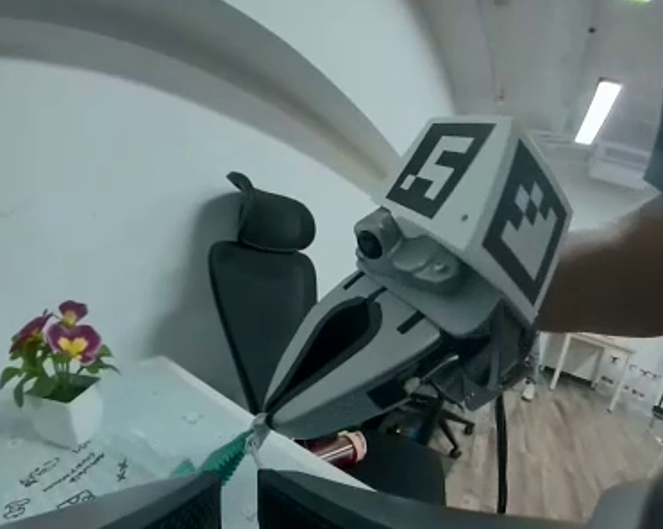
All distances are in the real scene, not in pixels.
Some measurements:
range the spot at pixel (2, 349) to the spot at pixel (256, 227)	0.547 m
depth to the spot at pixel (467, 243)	0.101 m
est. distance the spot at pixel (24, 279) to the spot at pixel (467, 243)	0.559 m
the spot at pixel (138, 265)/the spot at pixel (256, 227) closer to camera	the spot at pixel (138, 265)
